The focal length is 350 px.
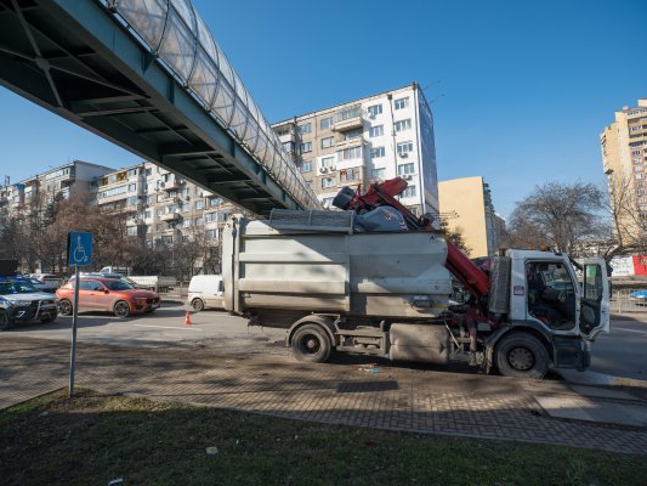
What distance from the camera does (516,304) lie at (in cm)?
664

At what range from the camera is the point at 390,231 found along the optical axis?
707 cm

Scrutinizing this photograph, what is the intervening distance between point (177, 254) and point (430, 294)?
4228 cm

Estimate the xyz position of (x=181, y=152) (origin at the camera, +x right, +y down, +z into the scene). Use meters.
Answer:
(-3.62, -2.30, 8.83)

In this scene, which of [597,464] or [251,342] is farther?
[251,342]

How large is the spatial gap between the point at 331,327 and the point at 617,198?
28.2 meters

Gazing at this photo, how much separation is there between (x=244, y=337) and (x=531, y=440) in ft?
27.5

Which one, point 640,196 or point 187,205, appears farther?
point 187,205

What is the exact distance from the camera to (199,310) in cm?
1820

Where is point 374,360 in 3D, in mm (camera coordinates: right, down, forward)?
(1202, 2760, 8122)

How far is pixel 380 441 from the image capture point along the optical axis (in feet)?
12.8

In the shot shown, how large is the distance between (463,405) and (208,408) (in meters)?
3.72

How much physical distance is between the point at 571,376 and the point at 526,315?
1816 mm

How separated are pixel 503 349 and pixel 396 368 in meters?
2.14

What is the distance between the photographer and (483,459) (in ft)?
11.4

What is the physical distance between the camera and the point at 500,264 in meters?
6.97

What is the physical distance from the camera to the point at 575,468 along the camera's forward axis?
3.32 metres

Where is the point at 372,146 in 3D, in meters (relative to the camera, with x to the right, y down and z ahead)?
(6.17, -12.25, 43.79)

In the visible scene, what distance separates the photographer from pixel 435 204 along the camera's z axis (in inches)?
1854

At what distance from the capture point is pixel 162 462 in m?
3.49

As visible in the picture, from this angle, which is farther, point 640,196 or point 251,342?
point 640,196

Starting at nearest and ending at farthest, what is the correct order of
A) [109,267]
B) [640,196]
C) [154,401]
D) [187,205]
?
[154,401] → [640,196] → [109,267] → [187,205]

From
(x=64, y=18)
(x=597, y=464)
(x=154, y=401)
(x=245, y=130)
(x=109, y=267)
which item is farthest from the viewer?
(x=109, y=267)
